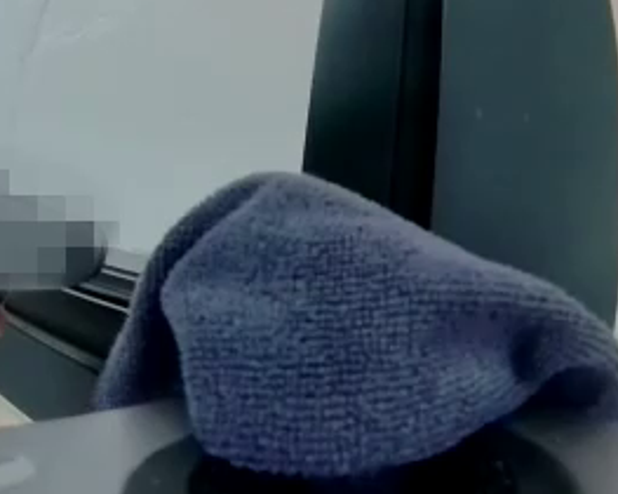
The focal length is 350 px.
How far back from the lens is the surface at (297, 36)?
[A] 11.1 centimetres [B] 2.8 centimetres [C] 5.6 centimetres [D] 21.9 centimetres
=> [D] 21.9 centimetres
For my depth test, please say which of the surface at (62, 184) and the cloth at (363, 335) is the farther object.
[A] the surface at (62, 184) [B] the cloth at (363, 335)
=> [A] the surface at (62, 184)
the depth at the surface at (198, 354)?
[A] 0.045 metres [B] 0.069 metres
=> [B] 0.069 metres
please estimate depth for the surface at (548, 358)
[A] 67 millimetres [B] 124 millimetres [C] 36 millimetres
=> [A] 67 millimetres
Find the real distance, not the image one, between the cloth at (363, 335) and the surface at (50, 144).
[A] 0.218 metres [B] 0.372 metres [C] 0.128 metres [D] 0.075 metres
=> [B] 0.372 metres
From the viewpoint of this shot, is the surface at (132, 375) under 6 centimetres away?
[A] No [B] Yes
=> [A] No
